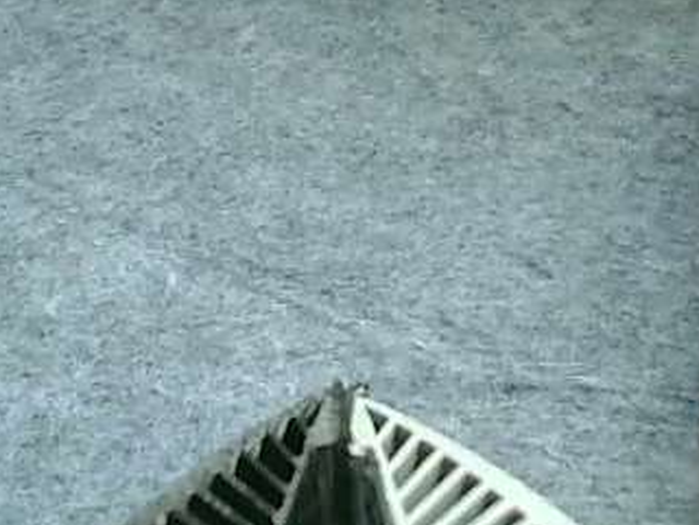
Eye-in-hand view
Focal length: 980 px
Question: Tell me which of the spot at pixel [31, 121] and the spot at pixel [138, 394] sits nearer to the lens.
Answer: the spot at pixel [138, 394]

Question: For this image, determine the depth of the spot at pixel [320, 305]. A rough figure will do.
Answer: 237 mm

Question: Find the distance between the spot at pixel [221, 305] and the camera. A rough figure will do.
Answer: 238 mm

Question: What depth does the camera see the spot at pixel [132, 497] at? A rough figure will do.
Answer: 206 mm

